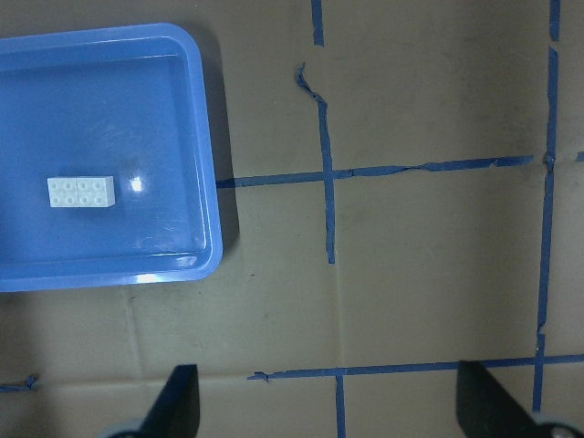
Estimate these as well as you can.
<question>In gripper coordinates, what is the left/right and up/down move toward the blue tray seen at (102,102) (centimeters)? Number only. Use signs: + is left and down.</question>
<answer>(22.0, -15.6)</answer>
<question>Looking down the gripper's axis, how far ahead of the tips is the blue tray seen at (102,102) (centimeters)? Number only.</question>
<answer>31.1</answer>
